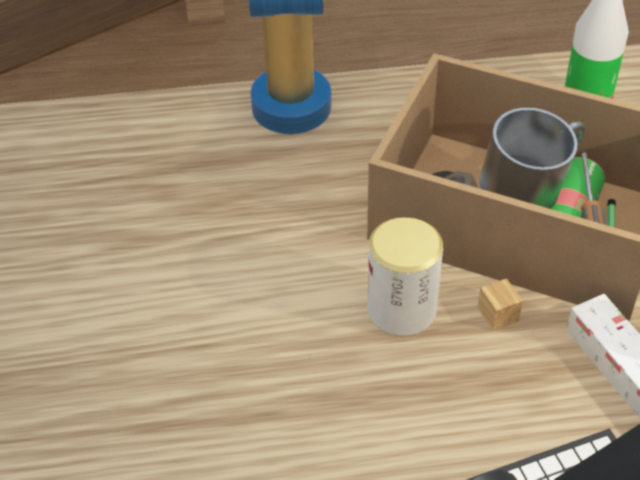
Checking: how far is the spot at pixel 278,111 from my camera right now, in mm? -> It's 1353 millimetres away.
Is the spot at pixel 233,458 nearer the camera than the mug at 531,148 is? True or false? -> true
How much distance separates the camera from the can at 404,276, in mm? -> Looks like 1087 millimetres.
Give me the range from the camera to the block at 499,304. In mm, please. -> That's 1144 millimetres.
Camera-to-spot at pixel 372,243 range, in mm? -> About 1104 millimetres.
